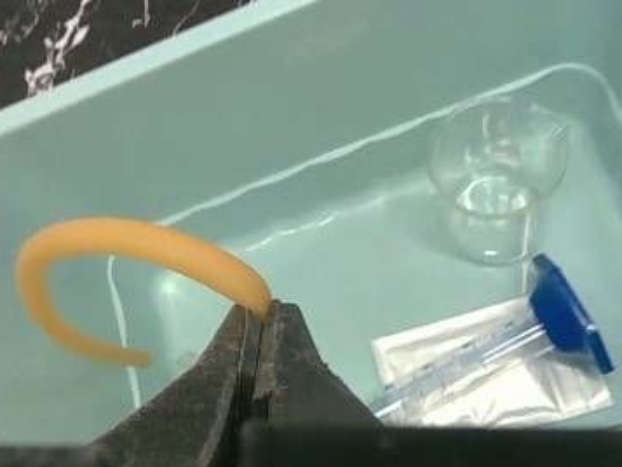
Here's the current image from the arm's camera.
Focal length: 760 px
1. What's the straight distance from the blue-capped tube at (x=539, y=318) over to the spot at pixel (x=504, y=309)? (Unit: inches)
1.4
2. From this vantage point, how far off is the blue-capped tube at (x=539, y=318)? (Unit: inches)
12.8
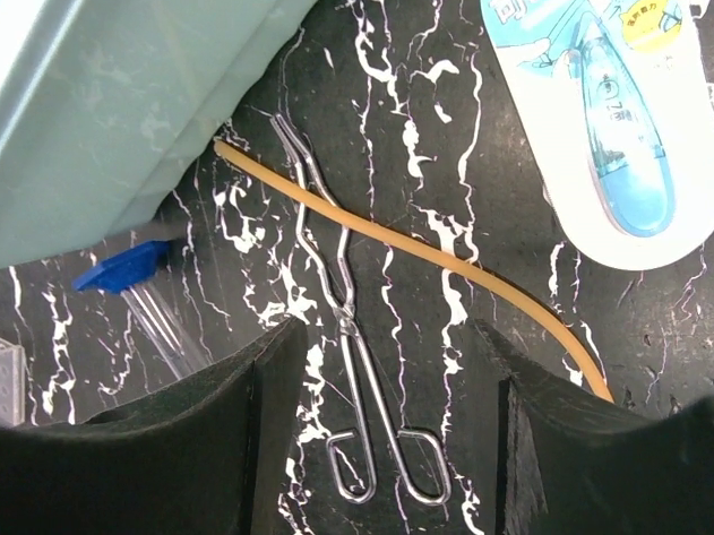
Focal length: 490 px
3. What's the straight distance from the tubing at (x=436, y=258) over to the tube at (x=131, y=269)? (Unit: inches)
7.3
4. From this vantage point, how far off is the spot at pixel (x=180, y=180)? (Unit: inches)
12.5
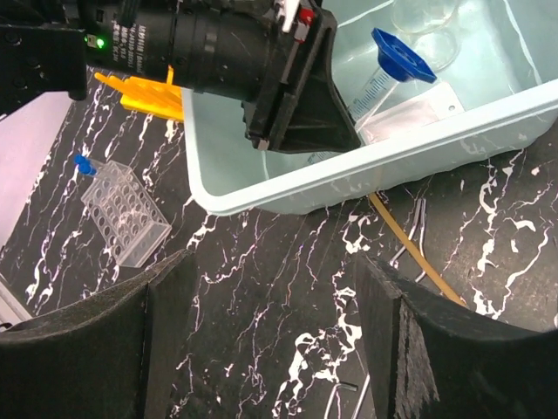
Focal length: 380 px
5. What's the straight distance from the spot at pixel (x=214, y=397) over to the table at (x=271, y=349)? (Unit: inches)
3.6
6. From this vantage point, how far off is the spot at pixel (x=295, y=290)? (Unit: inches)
15.8
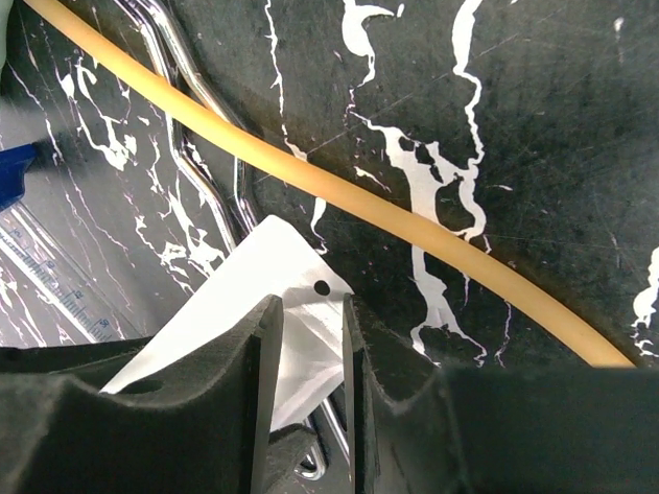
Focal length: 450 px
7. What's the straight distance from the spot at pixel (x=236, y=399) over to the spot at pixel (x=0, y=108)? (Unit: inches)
8.2
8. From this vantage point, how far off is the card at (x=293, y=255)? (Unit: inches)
5.9
